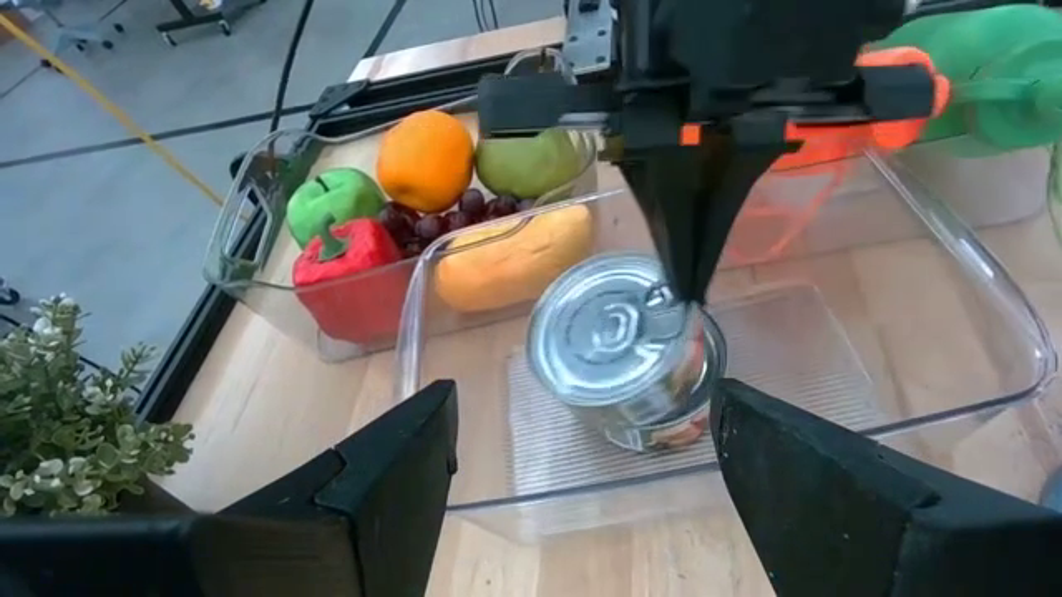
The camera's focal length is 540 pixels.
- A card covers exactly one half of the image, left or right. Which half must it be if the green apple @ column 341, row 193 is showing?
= right
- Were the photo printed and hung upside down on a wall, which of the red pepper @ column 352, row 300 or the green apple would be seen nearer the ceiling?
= the red pepper
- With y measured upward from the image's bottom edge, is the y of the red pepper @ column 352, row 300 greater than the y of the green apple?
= no
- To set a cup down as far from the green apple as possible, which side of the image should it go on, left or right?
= right
